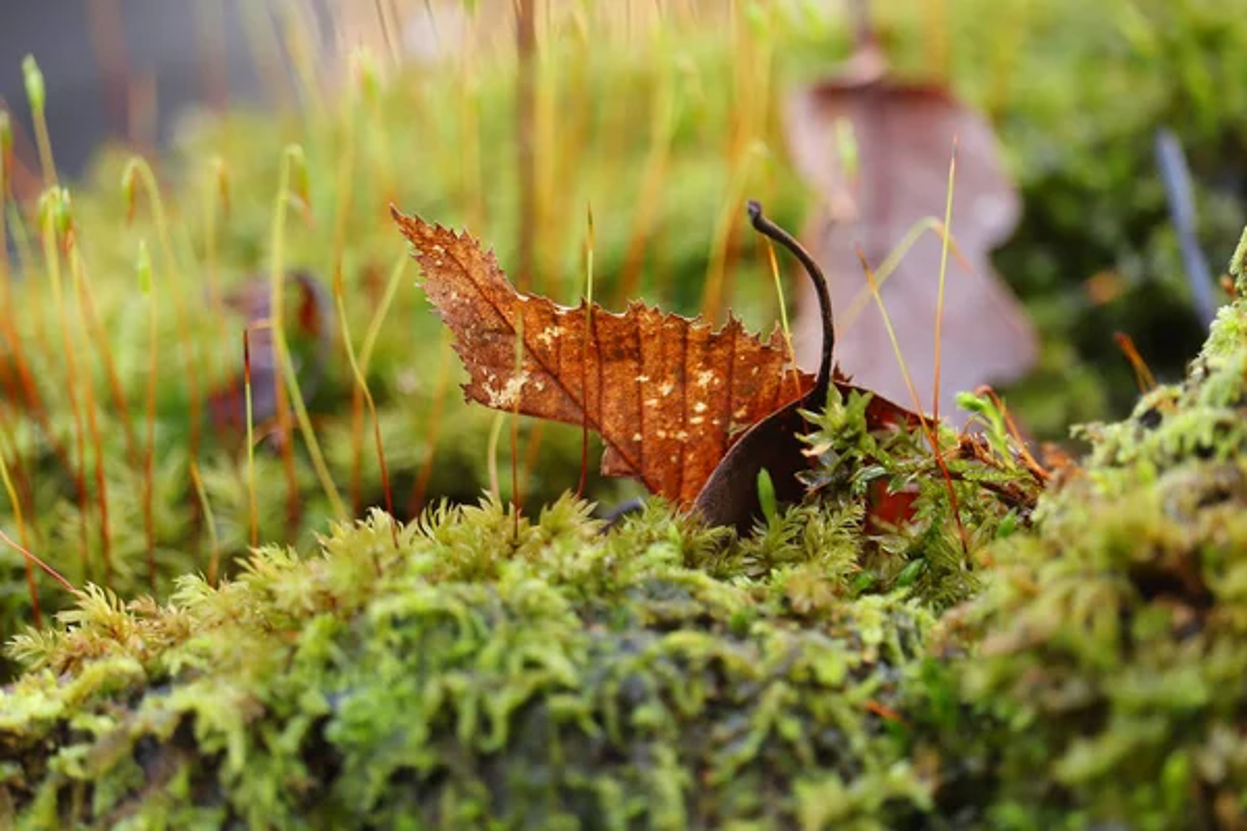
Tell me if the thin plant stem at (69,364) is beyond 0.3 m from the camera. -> no
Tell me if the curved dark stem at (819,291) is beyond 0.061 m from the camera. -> yes
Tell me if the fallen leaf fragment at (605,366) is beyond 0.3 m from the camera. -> no
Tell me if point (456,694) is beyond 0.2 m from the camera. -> no
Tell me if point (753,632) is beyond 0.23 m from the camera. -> no
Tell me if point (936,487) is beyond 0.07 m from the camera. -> yes
